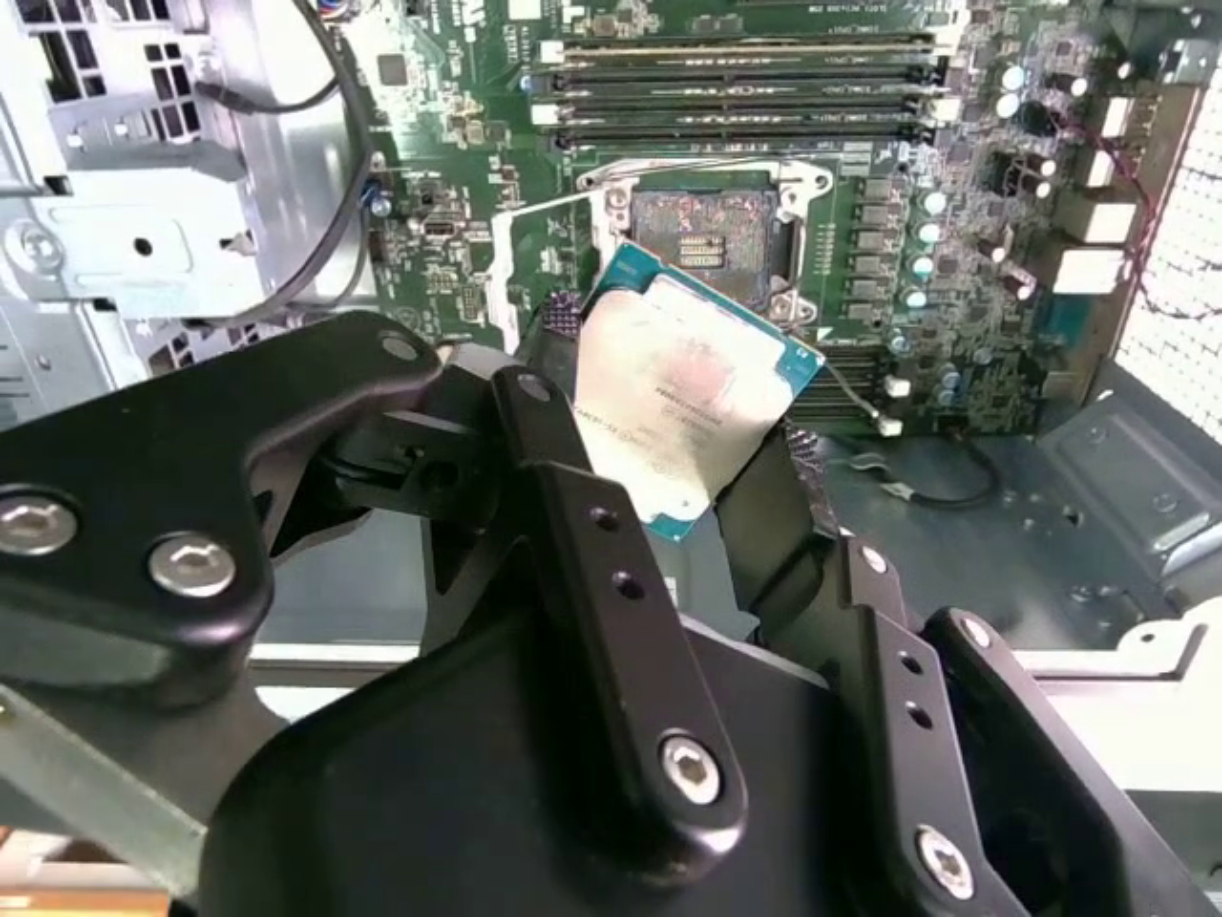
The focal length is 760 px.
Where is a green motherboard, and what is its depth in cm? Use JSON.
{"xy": [854, 167], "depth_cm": 30.0}
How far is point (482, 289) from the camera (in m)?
0.333
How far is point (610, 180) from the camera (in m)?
0.304
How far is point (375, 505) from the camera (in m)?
0.103
